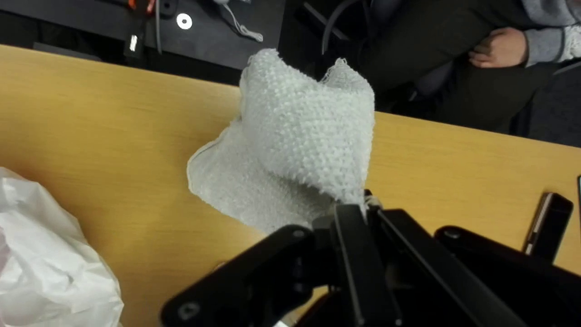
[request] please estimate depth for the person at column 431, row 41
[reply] Maybe 0.714 m.
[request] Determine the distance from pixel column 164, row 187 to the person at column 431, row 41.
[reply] Around 0.618 m, point to point.
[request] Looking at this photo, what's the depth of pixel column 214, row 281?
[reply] It's roughly 0.091 m from the lens.
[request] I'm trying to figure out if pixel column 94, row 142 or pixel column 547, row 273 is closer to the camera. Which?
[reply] That's pixel column 547, row 273.
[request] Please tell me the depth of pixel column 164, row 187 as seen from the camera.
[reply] Close to 0.432 m.
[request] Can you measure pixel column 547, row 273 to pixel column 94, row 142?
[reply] roughly 0.441 m
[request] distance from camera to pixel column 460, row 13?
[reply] 0.705 m, roughly.
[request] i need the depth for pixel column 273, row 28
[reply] 0.505 m, roughly.
